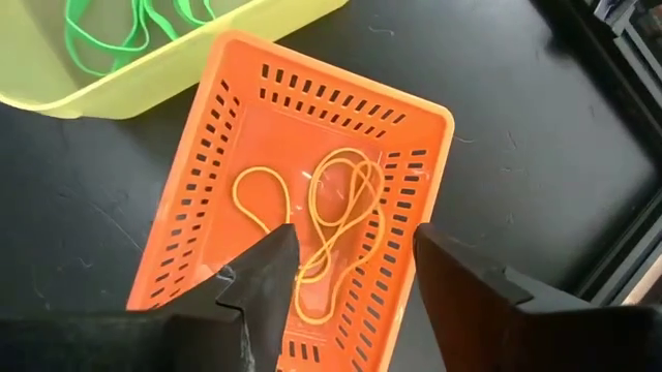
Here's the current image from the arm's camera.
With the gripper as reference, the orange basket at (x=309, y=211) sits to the left.
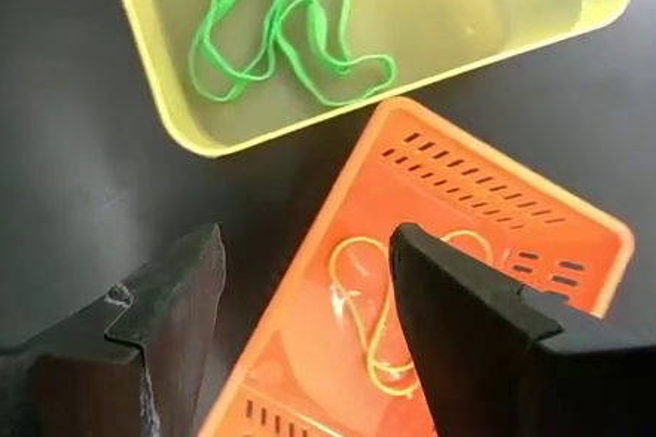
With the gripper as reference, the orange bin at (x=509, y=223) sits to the right.
